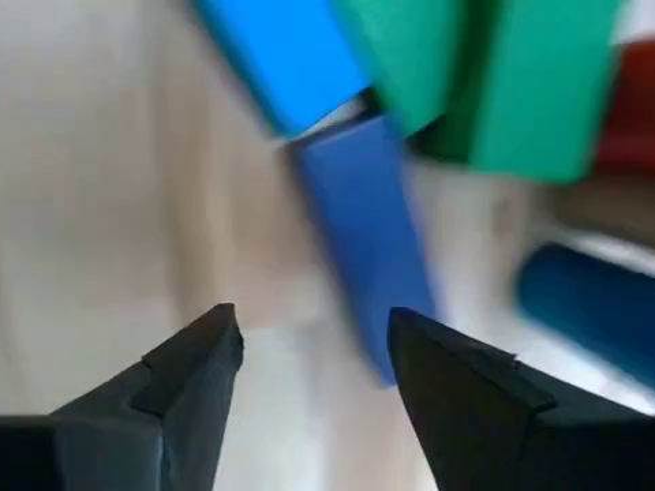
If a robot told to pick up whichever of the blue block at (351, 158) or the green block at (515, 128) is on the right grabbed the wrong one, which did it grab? The blue block.
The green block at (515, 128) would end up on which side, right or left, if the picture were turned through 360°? Right.
